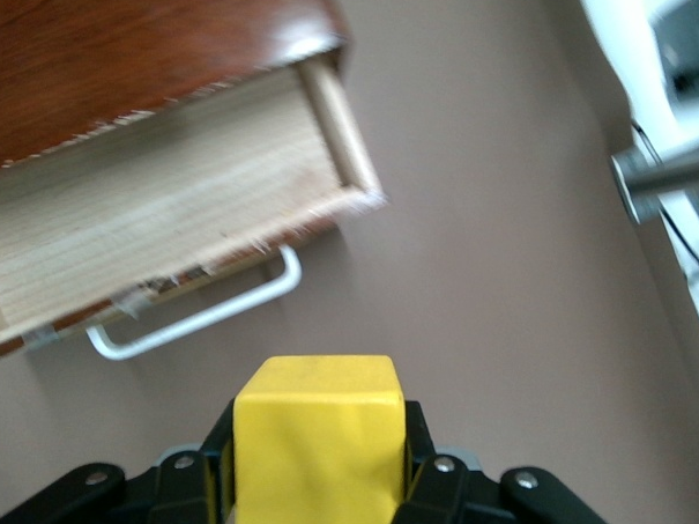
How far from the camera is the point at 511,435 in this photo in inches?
21.44

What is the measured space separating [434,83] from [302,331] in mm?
335

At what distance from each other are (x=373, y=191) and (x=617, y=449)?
0.48 metres

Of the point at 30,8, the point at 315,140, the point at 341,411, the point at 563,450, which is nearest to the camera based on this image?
the point at 341,411

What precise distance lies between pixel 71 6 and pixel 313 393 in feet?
1.01

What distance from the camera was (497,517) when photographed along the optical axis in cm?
10.1

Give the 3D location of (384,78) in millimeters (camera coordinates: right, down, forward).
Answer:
(42, -219, 531)

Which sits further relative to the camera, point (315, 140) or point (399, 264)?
point (399, 264)

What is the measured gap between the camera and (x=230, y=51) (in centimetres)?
29.9

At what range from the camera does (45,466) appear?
0.49m

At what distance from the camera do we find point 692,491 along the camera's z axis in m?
0.57

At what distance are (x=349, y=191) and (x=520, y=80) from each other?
325 mm

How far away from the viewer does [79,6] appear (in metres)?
0.29

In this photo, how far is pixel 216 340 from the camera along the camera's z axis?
1.671 feet

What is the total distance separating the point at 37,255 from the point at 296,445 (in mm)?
343

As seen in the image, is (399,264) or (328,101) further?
(399,264)

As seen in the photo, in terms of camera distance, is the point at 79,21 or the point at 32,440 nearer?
the point at 79,21

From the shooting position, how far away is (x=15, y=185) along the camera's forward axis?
365 mm

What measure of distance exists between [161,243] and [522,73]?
46.8 centimetres

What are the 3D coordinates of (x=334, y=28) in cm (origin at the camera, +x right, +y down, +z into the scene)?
(-1.0, -16.1, 30.6)

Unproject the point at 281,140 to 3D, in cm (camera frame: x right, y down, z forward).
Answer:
(-5.9, -10.6, 39.0)

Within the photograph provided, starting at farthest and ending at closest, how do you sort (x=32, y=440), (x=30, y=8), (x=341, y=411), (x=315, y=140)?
(x=32, y=440) → (x=315, y=140) → (x=30, y=8) → (x=341, y=411)

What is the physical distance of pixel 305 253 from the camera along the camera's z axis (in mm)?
521
